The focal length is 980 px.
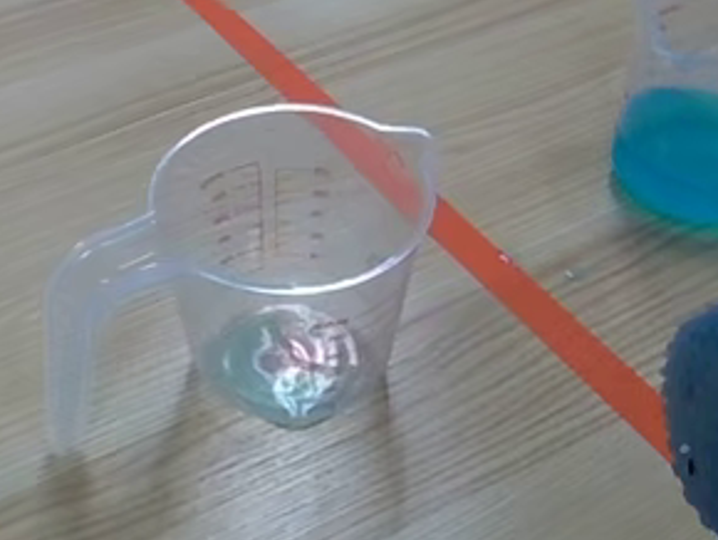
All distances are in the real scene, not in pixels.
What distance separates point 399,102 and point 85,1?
0.683ft

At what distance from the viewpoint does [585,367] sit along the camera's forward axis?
1.298ft

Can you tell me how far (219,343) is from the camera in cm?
33.5

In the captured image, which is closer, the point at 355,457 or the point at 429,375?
the point at 355,457

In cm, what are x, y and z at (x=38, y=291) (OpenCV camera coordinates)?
(-13.9, 0.9, 40.8)

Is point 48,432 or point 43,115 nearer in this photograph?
point 48,432

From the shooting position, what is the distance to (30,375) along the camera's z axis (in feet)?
1.232

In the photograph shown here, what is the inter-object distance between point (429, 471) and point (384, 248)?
0.083 meters

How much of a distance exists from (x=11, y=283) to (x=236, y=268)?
105 mm

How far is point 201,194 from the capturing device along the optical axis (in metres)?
0.353

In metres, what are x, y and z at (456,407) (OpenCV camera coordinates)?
(0.036, 0.053, 0.380)

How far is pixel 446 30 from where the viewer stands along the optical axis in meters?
0.569

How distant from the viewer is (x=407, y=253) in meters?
0.321

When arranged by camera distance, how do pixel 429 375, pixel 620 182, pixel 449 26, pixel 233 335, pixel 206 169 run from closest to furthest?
pixel 233 335 → pixel 206 169 → pixel 429 375 → pixel 620 182 → pixel 449 26

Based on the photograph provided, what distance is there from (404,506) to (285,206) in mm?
119

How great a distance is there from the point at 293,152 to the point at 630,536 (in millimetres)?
179

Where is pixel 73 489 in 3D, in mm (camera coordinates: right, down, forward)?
(-104, 80, 341)

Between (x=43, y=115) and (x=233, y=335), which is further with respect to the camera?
(x=43, y=115)

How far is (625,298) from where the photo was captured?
424mm

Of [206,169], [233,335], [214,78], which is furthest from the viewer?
[214,78]

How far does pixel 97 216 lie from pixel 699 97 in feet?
0.858

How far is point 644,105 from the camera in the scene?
17.32 inches

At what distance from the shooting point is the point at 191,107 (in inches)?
19.95
